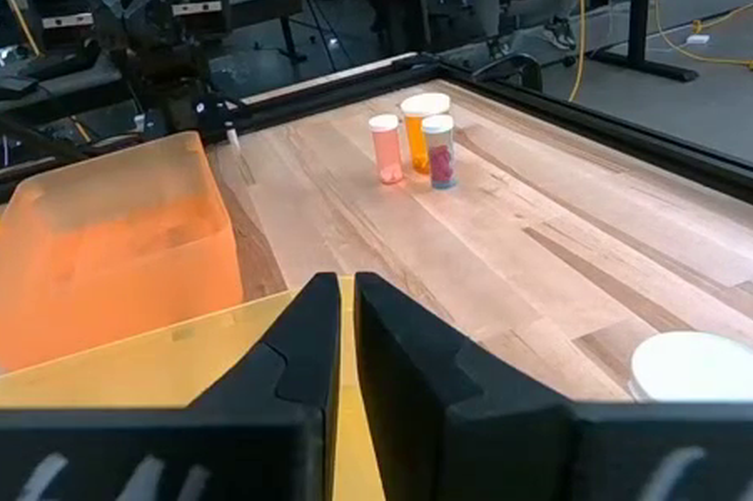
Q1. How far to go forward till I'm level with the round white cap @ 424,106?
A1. About 0.408 m along the axis.

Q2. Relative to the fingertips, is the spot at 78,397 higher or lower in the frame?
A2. The spot at 78,397 is lower in the frame.

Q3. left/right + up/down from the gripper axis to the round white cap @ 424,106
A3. It's 0.105 m right and 0.041 m down in the gripper's frame.

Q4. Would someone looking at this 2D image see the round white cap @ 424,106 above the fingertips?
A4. Yes.

